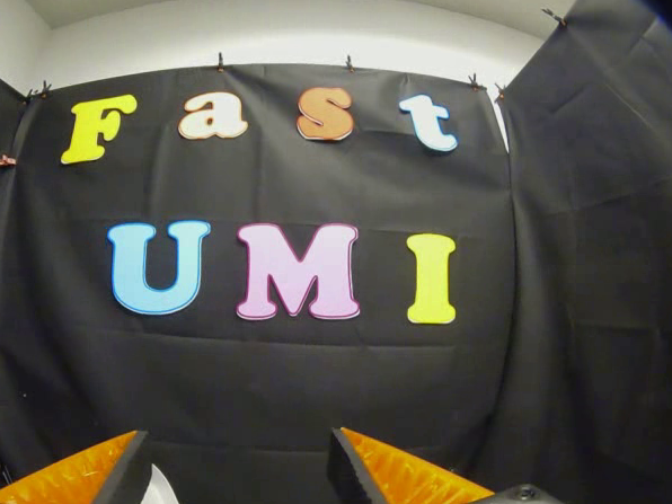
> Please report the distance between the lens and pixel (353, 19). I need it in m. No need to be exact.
1.67m or so.
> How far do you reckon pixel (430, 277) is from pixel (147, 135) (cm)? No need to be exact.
115cm or so.
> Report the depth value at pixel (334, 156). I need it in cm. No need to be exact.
122cm from the camera.
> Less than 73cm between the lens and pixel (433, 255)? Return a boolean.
false
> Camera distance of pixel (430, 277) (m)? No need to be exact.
I'd estimate 1.09m.
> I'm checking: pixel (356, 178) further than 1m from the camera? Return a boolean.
true
